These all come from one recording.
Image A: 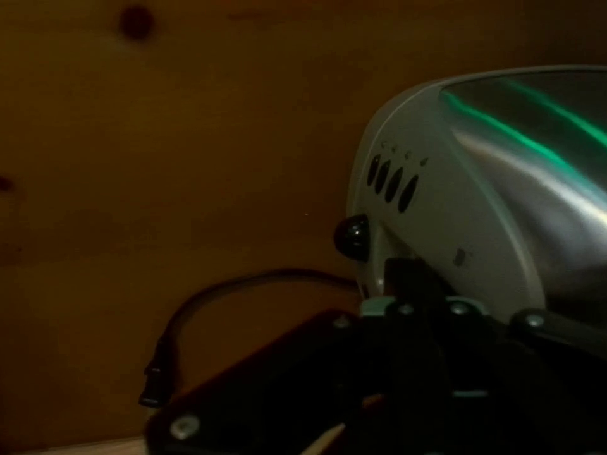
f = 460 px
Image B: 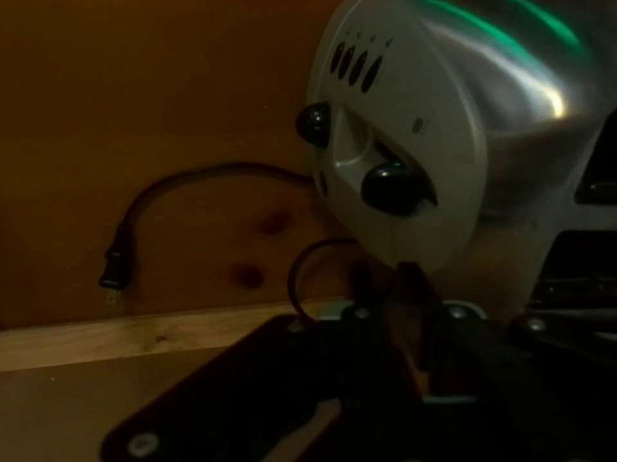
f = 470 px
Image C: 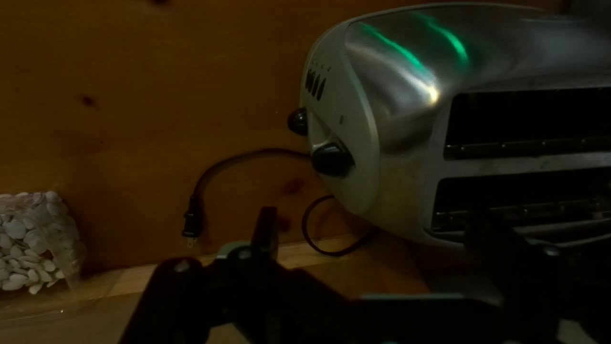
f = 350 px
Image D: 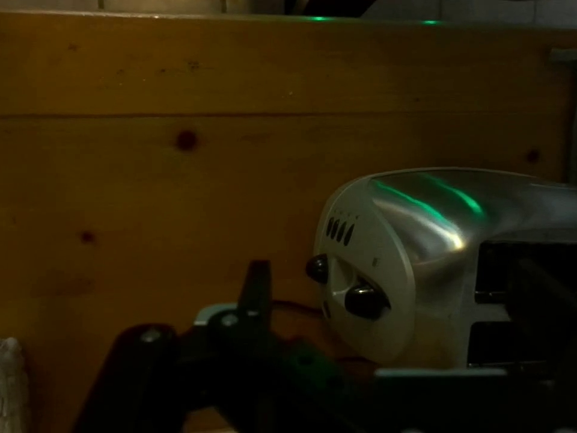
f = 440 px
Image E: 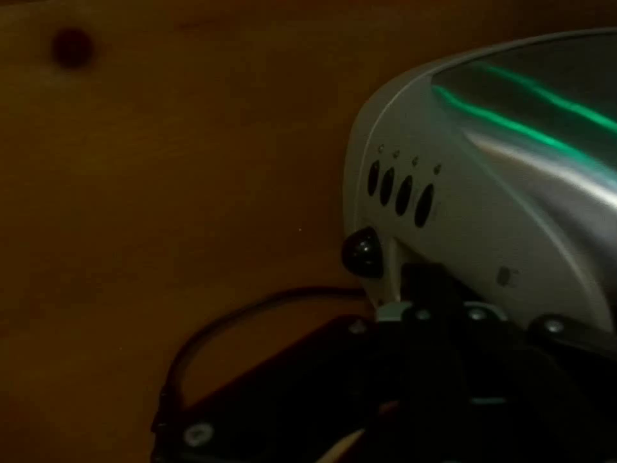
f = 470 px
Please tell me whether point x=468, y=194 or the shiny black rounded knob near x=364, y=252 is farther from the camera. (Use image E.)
The shiny black rounded knob near x=364, y=252
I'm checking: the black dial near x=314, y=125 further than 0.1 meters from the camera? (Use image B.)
Yes
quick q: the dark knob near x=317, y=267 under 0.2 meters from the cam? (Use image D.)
No
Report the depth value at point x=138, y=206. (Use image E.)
About 0.254 meters
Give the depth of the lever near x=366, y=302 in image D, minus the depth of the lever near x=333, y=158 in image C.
0.057 meters
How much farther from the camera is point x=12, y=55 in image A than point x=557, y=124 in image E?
0.090 meters
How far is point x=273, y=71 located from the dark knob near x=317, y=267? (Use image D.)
About 0.178 meters
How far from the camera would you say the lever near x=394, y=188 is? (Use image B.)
About 0.180 meters
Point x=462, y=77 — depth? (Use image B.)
About 0.172 meters
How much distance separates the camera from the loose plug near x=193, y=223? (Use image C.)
About 0.386 meters
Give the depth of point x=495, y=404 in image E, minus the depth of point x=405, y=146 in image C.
-0.100 meters
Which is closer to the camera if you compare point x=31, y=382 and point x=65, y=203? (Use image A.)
Point x=65, y=203
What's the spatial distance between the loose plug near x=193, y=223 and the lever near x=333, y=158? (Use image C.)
About 0.232 meters
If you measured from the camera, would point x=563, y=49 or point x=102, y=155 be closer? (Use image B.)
Point x=563, y=49
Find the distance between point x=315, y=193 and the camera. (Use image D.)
About 0.415 meters
